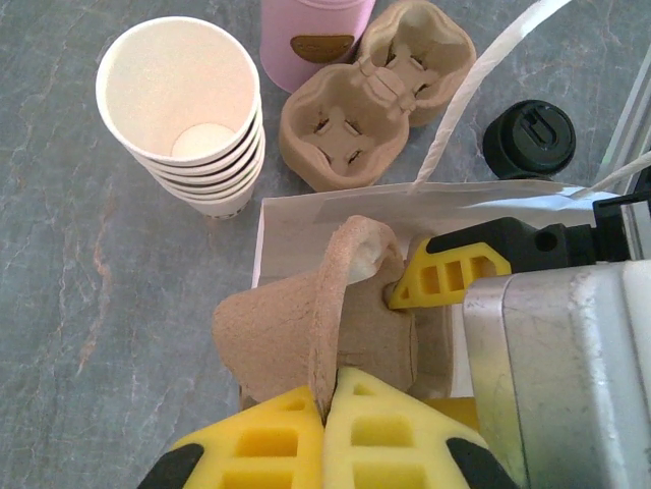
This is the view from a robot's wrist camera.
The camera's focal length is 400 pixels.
[INFO] closest to lens, the pink cup at (310, 31) or the pulp cup carrier at (296, 326): the pulp cup carrier
[INFO] depth reading for the spot at (522, 139): 41.7 cm
[INFO] Euclidean the pink cup at (310, 31)–the pulp cup carrier at (296, 326): 30.6 cm
[INFO] point-to-point distance the spot at (398, 410)–the spot at (522, 139): 42.2 cm
[INFO] Euclidean the spot at (25, 151)–the spot at (466, 252): 43.7 cm
